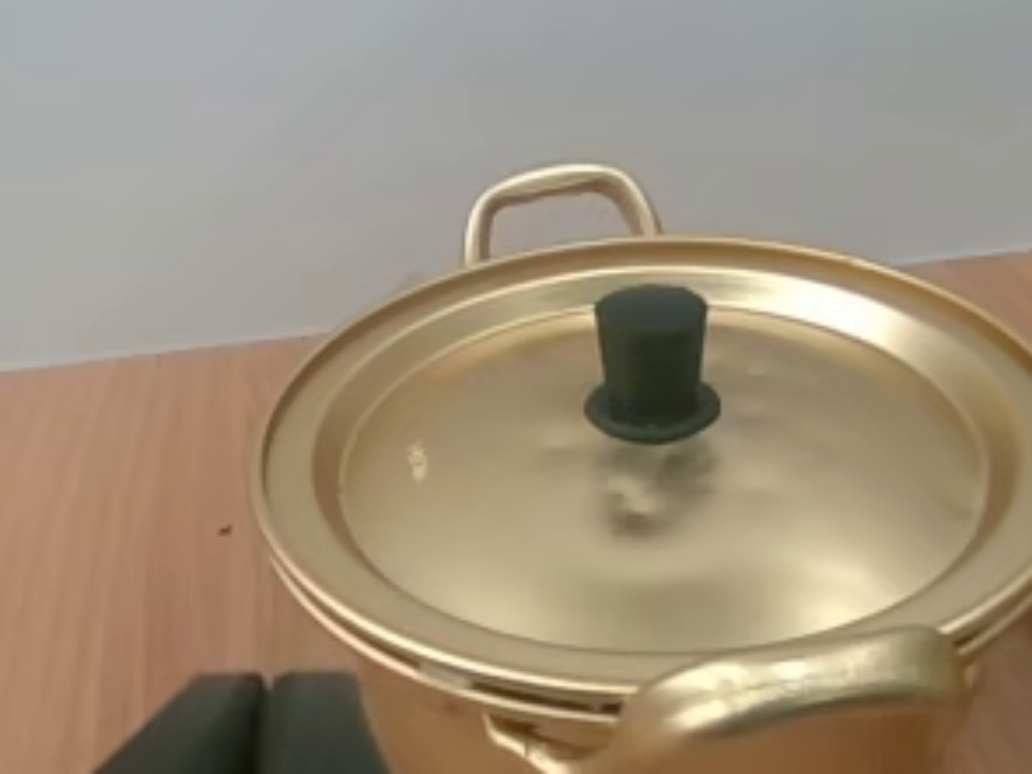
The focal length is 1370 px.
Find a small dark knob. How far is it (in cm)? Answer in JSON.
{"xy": [648, 401], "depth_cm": 27.9}
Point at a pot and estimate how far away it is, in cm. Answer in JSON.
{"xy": [666, 523], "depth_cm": 25.9}
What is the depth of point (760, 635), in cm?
23.7
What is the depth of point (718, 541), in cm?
25.5
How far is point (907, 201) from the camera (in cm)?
48.9
